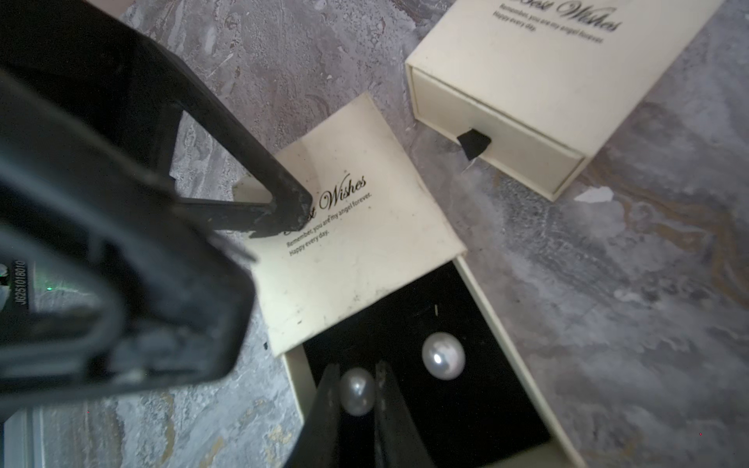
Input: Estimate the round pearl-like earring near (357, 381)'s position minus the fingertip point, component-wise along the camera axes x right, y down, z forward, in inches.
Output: (-0.1, -0.2, -0.3)
